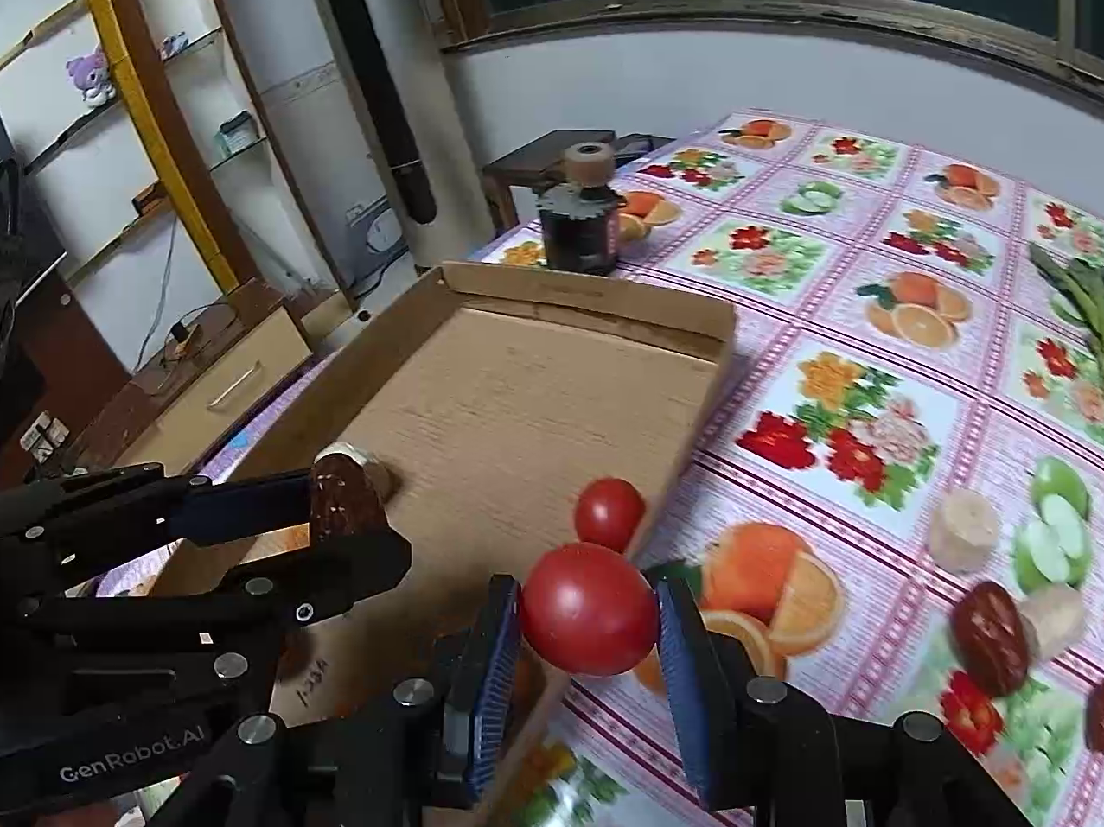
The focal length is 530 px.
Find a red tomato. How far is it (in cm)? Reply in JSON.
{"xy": [587, 606], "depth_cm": 10.6}
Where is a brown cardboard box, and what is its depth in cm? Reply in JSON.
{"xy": [500, 387], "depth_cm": 29.6}
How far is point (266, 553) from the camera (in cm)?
24.8
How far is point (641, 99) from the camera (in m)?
1.33
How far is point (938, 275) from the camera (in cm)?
30.7
